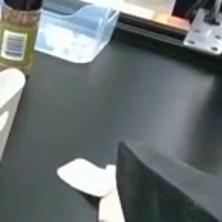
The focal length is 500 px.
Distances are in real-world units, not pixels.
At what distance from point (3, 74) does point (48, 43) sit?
23.7 centimetres

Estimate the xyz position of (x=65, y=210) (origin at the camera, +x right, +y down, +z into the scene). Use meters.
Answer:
(-0.037, 0.078, 0.400)

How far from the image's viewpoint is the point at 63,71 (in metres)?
0.611

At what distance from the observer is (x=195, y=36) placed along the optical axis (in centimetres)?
75.7

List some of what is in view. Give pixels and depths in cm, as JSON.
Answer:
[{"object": "dark-lidded jar", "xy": [19, 23], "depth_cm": 52.8}]

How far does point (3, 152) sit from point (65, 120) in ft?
0.301

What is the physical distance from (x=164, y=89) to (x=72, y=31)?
0.428ft

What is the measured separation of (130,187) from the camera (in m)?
0.101

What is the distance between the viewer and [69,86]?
580 millimetres

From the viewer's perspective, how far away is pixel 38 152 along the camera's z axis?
456 millimetres

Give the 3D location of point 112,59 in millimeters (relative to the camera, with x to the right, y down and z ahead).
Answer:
(0, -69, 676)

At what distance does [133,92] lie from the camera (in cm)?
60.7

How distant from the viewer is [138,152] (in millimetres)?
101

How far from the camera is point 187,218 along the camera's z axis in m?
0.082
